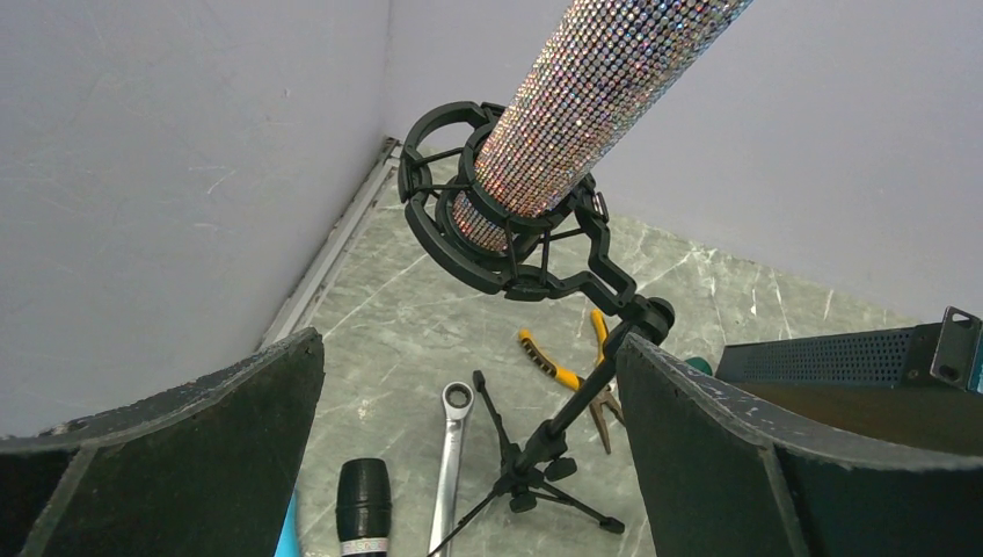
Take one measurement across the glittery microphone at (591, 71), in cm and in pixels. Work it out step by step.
Actual span ≈ 3.6 cm
Edge pixels: (553, 35), (639, 116)
Span in pixels = √((639 − 553)² + (116 − 35)²) = 118 px
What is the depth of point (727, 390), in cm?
9.8
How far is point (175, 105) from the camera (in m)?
0.292
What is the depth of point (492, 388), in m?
0.515
